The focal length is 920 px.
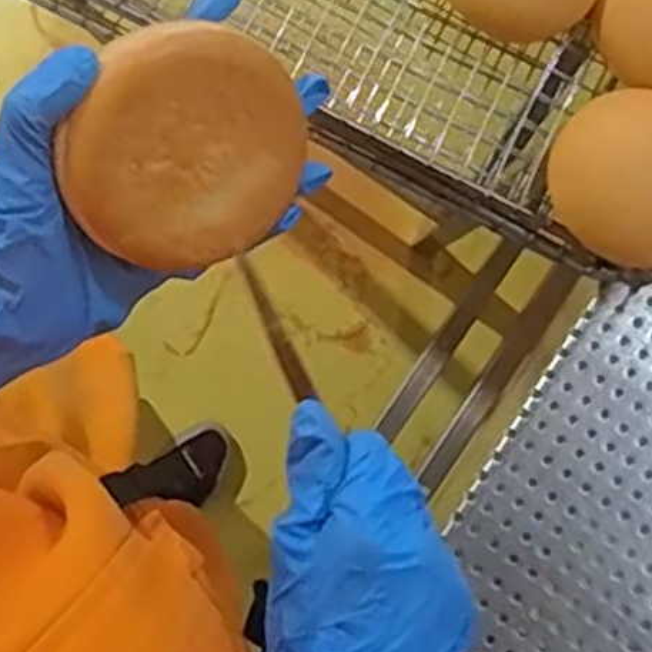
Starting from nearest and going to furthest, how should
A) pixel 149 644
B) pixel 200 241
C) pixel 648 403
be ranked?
pixel 149 644 < pixel 200 241 < pixel 648 403

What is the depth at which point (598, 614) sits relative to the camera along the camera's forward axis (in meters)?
0.569

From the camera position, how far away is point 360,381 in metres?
1.421

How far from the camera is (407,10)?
22.33 inches

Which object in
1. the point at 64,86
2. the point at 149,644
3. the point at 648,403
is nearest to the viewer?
the point at 149,644

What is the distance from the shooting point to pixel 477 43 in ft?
1.882

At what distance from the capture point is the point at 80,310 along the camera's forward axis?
364 mm

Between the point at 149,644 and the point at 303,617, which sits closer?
the point at 149,644

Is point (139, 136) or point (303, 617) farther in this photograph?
point (303, 617)

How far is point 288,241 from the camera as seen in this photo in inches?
55.90

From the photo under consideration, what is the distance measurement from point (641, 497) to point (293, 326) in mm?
883

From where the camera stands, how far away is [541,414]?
0.569 meters

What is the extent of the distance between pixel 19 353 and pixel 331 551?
14.4cm

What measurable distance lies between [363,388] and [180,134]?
109.9 centimetres

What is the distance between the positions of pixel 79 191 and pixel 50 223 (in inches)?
0.69

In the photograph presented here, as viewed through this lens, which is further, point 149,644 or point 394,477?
point 394,477

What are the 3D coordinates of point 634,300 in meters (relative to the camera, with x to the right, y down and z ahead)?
(0.180, -0.019, 0.578)

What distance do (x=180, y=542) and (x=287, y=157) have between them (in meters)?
0.283

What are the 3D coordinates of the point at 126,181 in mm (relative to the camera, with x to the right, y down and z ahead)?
(-75, -54, 336)

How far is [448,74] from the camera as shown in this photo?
568 millimetres

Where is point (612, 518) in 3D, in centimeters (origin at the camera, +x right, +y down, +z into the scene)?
(15.9, 10.5, 56.9)

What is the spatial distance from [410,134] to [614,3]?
138 mm

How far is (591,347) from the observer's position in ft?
1.881
